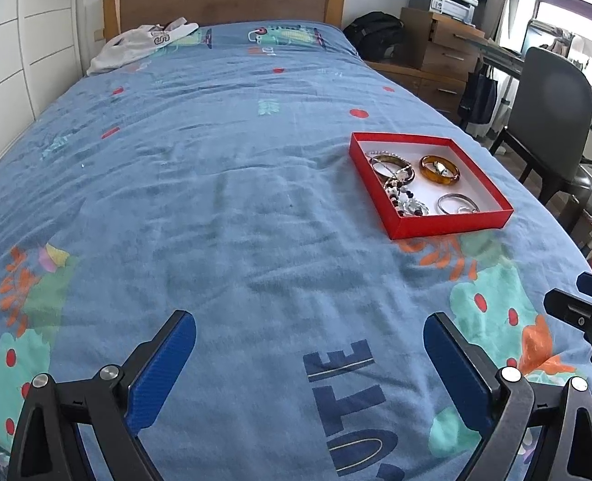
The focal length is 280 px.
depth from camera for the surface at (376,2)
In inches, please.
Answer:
The depth is 52.9 in.
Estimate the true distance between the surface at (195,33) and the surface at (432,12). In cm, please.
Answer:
140.0 cm
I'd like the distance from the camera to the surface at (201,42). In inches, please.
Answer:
About 42.4 in from the camera.
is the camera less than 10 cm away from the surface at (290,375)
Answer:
no
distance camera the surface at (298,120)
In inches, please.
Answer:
Depth: 20.7 in.
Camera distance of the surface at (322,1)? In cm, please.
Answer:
Its depth is about 130.1 cm.
